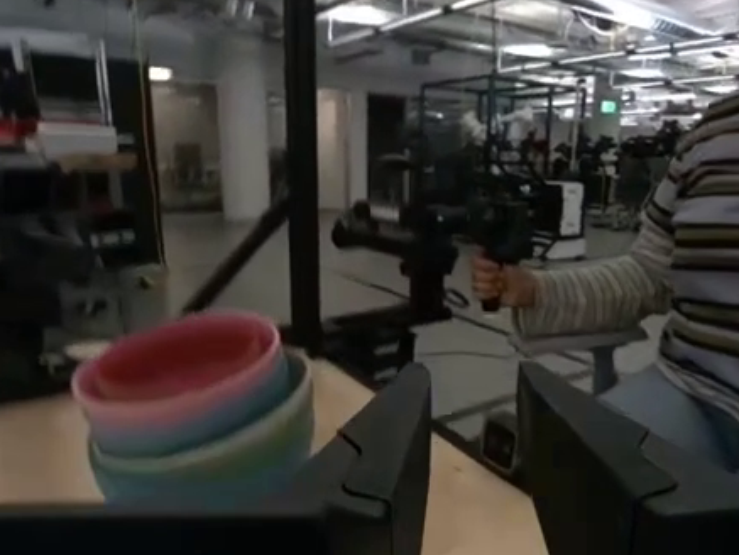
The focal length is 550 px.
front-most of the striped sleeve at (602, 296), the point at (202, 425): point at (202, 425)
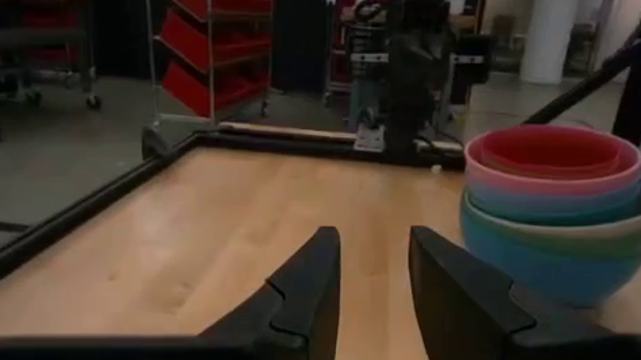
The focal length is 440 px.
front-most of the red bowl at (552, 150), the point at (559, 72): red bowl at (552, 150)
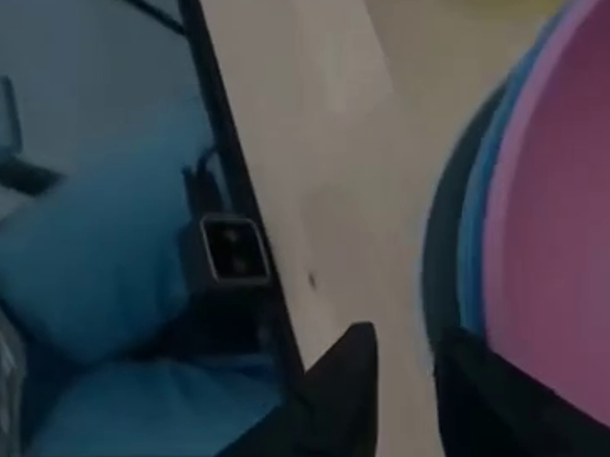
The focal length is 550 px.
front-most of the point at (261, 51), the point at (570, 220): point at (570, 220)
